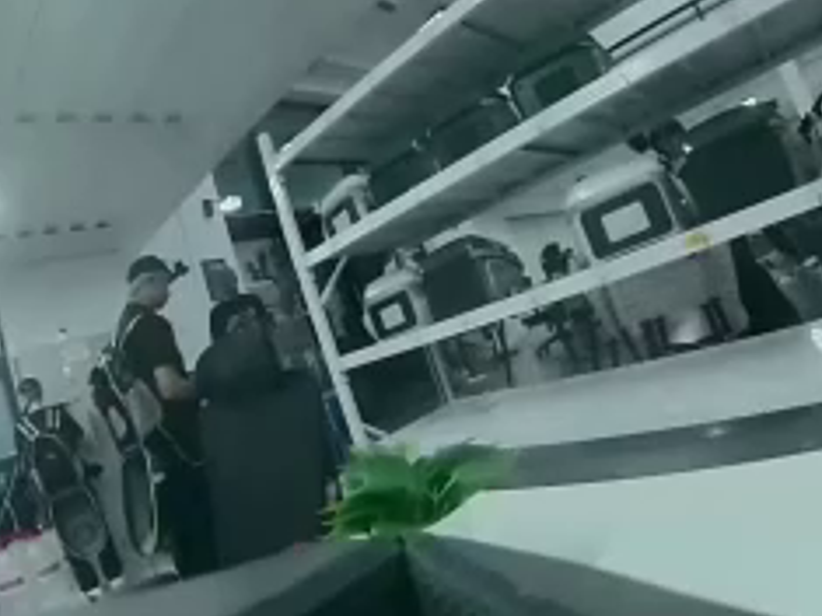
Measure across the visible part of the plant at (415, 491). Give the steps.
Real size ≈ 12.6 cm
Endpoints: (341, 491), (480, 491)
Apparent size = 480 - 341 = 139 px
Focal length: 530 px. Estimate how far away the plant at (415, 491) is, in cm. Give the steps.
Depth = focal length · real size / apparent size = 530 · 12.6 / 139 = 48.0 cm
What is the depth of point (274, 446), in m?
1.081
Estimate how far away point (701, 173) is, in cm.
114.0
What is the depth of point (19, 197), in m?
3.291
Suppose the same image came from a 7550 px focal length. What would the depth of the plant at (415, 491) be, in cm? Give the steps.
Depth = focal length · real size / apparent size = 7550 · 12.6 / 139 = 684.4 cm
